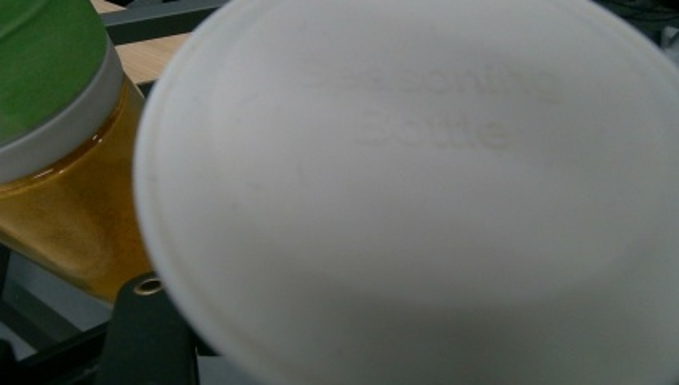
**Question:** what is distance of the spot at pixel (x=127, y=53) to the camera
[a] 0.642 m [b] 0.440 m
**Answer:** b

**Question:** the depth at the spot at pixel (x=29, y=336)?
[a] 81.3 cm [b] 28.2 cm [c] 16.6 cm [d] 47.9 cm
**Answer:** b

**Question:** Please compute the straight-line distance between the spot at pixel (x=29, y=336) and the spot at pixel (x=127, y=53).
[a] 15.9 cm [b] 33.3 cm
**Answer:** b

